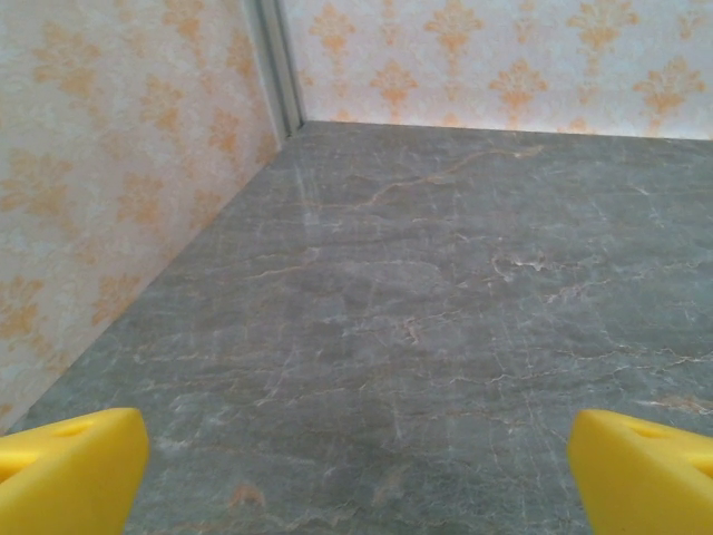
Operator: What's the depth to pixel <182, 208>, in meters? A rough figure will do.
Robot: Approximately 0.46 meters.
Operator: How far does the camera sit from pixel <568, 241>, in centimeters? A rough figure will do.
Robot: The depth is 34 centimeters.
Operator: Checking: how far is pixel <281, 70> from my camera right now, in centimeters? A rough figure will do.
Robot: Pixel <281, 70> sits about 55 centimeters away.
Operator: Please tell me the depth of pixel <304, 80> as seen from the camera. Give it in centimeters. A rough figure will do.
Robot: About 57 centimeters.
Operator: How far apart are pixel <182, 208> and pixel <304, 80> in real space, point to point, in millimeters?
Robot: That's roughly 244 millimeters.
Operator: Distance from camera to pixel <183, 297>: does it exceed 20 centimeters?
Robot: Yes
